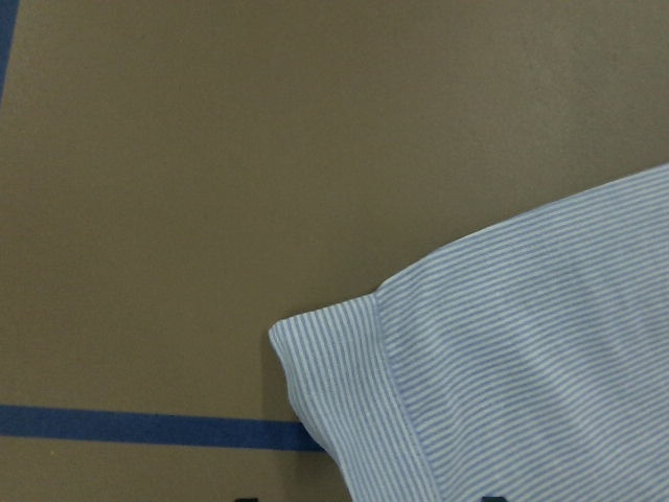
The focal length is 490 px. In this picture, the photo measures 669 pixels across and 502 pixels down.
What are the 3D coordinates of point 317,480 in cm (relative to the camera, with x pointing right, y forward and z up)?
(-0.6, 17.6, -8.2)

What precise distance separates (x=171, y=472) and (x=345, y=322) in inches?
3.10

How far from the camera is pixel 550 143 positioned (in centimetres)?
20.6

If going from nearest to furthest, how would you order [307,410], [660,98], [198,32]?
1. [307,410]
2. [198,32]
3. [660,98]

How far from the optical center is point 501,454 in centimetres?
17.8

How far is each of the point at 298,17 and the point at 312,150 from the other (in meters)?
0.054

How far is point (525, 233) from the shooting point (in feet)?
0.642

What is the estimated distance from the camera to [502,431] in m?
0.180

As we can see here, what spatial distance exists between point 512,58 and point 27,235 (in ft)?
0.662

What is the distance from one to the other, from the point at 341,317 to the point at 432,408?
46 millimetres

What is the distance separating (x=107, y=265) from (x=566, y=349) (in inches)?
6.93

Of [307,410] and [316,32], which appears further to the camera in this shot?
[316,32]

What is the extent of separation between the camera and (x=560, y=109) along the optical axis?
208 millimetres

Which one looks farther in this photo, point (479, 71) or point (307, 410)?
point (479, 71)

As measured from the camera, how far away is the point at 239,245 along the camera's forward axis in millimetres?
180

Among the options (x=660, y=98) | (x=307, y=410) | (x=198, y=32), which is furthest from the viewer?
(x=660, y=98)

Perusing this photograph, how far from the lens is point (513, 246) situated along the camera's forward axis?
0.194 m

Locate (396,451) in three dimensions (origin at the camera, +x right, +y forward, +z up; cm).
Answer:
(2.1, 16.8, -6.8)

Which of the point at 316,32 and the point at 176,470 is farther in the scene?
the point at 316,32

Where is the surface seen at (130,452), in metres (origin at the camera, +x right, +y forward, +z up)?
(-0.070, 0.166, -0.068)

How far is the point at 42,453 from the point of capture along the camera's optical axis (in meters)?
0.161

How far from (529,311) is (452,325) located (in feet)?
0.110

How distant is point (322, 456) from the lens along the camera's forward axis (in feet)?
0.581
